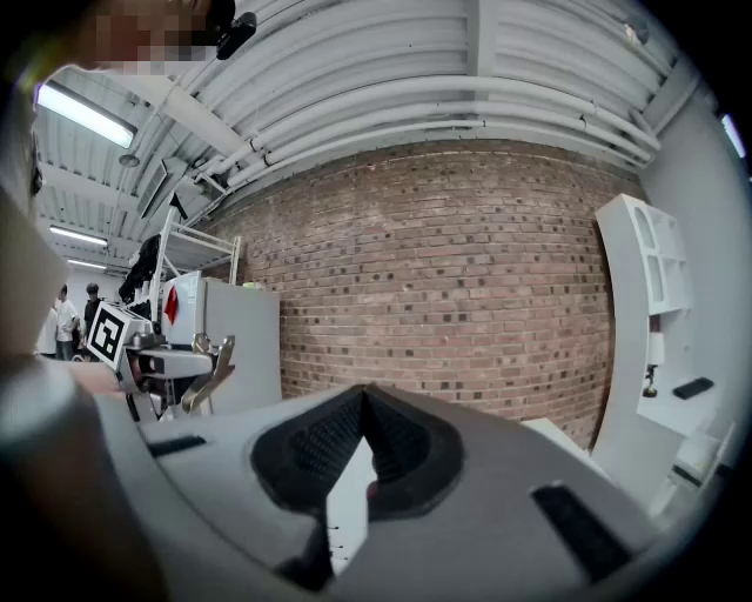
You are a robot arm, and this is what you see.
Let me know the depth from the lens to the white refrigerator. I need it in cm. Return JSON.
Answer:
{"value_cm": 65.1}
